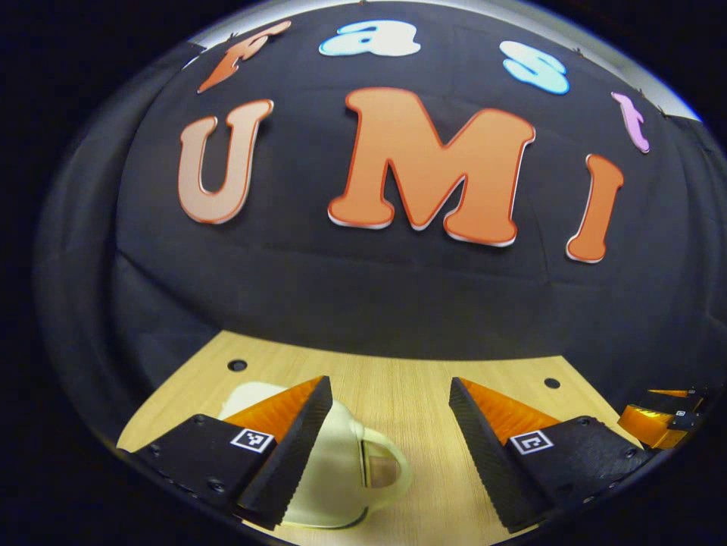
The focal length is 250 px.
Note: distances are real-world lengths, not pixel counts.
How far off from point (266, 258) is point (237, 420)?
14.30 inches

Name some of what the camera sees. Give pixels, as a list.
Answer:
- small cream suitcase (341, 470)
- wooden table (409, 394)

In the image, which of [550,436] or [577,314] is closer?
[550,436]

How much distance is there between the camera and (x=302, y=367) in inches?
17.38

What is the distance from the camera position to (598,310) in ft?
1.40

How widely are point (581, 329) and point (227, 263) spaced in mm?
912

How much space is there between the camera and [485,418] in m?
0.08

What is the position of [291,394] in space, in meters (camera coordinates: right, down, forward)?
(-0.043, 0.077, 0.117)

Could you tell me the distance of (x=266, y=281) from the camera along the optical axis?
0.44 m

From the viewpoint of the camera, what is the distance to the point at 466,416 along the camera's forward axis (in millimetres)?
101

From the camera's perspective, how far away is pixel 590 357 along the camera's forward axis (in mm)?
491

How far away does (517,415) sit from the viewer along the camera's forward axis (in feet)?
0.26

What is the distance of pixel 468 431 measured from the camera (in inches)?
3.58

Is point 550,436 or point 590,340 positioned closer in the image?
point 550,436

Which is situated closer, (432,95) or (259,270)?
(432,95)

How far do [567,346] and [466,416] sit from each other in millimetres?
667

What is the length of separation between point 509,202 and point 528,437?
39.3 centimetres

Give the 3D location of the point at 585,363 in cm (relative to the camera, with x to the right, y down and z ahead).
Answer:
(74.2, 35.3, 50.3)
